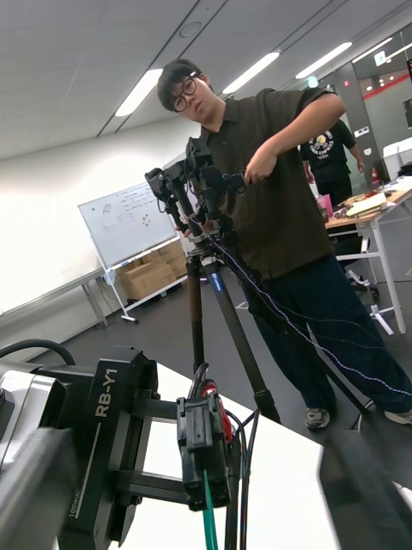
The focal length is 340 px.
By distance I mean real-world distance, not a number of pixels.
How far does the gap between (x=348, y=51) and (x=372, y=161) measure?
5.235 feet

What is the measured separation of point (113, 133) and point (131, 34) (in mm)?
2350

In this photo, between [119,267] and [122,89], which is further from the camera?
[119,267]

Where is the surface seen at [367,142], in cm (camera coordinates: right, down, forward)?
(212.9, -171.0, 427.7)

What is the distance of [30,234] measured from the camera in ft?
15.098

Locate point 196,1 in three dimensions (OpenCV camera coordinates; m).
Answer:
(-0.037, -2.362, 2.868)

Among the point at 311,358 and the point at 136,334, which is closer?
the point at 311,358

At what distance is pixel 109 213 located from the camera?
4.634m

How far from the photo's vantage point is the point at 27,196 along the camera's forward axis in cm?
460.8

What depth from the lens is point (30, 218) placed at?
461.4cm

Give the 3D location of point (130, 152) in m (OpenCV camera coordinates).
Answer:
(-1.115, -1.956, 5.332)

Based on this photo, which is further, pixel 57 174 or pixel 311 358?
pixel 57 174

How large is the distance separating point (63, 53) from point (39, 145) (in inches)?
80.28

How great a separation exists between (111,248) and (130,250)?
264 mm

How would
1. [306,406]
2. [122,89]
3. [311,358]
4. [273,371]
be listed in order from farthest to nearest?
[122,89] → [273,371] → [306,406] → [311,358]

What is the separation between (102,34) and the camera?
285.1 centimetres

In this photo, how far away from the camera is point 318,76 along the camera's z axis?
16.046ft

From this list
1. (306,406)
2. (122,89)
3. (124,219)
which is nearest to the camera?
(306,406)

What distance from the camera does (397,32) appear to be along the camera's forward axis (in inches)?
160.43

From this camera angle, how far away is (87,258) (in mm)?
4944

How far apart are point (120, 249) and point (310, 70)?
12.887ft

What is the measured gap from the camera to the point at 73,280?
15.808 ft

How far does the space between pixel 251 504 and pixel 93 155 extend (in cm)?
532.4
